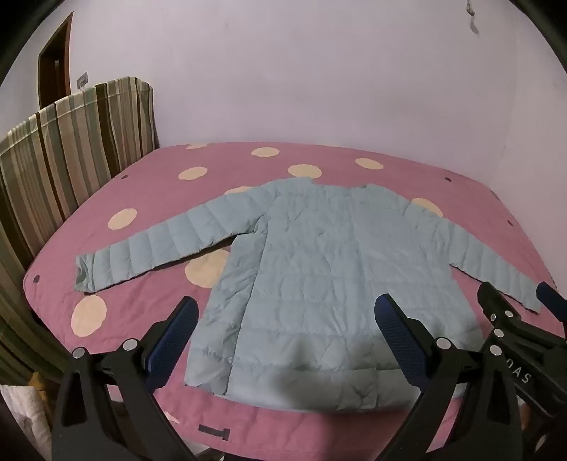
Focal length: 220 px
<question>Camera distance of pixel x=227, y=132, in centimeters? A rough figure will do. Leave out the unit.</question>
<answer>90</answer>
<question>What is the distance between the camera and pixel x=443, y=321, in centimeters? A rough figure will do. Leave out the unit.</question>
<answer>26</answer>
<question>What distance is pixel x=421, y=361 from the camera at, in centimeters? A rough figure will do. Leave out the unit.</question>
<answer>6</answer>
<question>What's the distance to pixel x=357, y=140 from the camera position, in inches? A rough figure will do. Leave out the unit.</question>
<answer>33</answer>
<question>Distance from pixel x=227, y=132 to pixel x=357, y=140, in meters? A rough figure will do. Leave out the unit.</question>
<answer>0.59</answer>
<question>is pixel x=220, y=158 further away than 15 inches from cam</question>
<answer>yes</answer>
